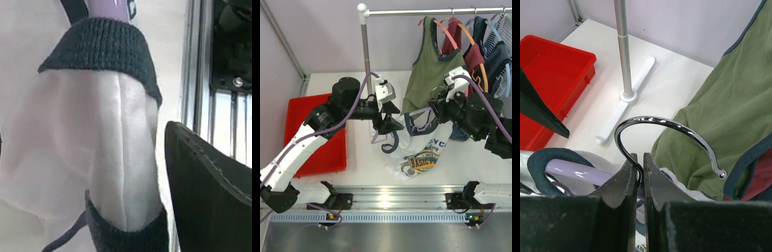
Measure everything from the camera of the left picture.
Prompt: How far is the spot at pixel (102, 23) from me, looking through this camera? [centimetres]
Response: 11.8

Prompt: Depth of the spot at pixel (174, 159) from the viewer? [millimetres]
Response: 141

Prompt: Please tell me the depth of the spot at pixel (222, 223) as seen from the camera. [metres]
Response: 0.095

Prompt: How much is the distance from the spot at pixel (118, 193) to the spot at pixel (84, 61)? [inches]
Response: 1.5

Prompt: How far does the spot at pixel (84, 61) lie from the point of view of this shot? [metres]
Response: 0.115

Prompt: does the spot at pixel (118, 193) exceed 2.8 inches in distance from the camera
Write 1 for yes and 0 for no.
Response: 1

